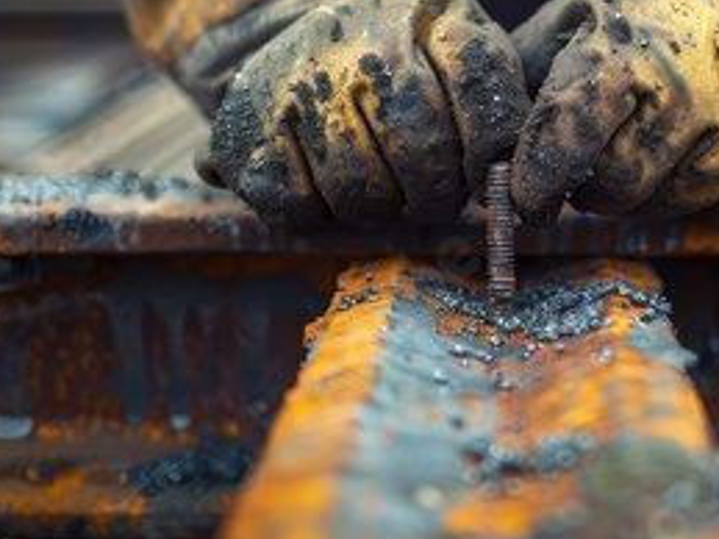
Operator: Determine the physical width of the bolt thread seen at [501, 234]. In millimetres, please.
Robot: 10
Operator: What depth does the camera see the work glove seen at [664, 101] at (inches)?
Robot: 26.8
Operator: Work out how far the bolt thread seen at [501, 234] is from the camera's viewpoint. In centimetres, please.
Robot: 68.1
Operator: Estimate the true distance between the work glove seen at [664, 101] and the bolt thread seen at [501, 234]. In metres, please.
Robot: 0.075
